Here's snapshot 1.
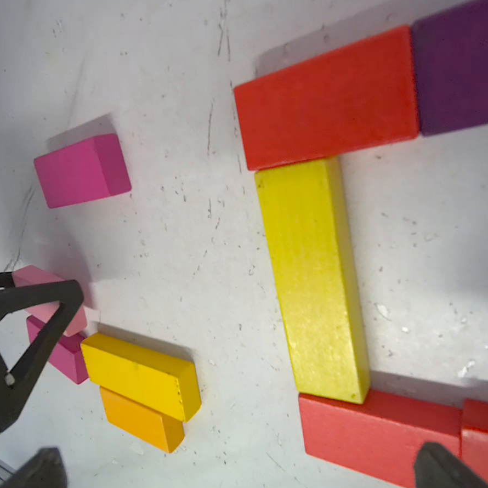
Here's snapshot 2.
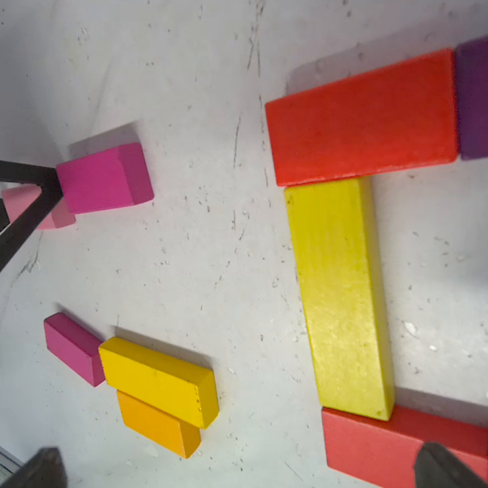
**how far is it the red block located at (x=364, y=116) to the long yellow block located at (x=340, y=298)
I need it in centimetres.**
6.0 cm

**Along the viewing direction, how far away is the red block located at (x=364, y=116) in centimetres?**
11.5 cm

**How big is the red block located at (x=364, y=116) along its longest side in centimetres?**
5.8 cm

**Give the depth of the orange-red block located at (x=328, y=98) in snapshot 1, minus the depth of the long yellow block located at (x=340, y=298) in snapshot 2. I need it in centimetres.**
-2.3 cm

